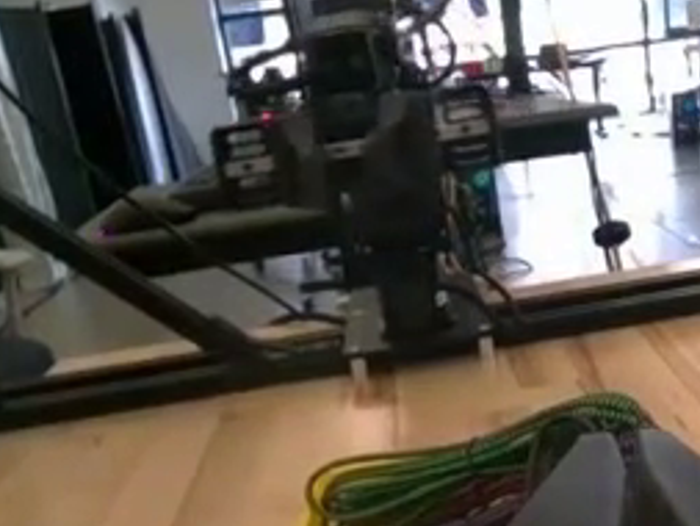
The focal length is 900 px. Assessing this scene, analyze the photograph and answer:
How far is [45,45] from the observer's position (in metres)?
5.484

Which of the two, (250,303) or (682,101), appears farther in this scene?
(682,101)

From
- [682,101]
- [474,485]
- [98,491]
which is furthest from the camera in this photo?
[682,101]

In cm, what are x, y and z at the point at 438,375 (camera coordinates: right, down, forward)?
(7.2, 9.0, 72.3)

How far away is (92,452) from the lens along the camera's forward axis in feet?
2.293

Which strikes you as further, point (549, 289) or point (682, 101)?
point (682, 101)

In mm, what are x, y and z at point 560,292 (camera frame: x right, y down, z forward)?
(194, 26, 815)

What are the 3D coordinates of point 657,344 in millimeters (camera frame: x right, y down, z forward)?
(246, 65, 690)

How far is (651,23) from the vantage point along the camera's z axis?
485.6 centimetres

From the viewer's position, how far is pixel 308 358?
0.765 metres

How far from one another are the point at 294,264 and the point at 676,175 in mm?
4096

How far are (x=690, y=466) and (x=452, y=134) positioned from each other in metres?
0.526

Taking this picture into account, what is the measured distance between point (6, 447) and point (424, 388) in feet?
1.056

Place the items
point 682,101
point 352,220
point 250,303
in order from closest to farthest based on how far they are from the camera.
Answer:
point 352,220 → point 250,303 → point 682,101

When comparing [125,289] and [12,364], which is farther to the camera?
[12,364]

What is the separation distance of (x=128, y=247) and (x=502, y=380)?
667mm

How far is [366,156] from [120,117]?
17.061 ft

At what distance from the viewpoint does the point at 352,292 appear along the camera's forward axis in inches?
33.09

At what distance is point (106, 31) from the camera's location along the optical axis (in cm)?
546.7

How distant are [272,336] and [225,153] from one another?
289mm

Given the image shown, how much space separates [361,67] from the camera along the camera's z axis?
604 millimetres

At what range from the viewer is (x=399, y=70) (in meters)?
0.632

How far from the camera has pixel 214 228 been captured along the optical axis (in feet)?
4.010
